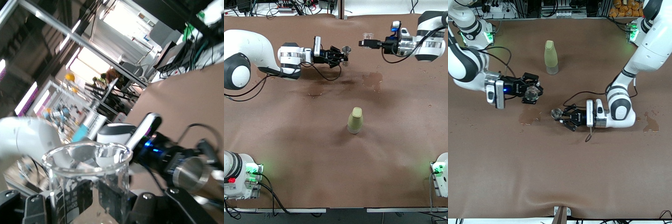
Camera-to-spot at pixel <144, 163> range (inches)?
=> 13.5
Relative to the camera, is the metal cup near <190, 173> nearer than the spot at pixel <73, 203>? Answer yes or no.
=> No.
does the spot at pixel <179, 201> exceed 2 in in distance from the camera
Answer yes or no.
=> Yes.
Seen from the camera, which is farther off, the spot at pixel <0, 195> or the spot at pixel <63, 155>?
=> spot at pixel <63, 155>
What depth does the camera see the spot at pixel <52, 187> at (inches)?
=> 3.9
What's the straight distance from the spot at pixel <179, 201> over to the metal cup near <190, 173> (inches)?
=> 8.4
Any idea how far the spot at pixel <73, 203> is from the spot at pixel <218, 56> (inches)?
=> 33.8
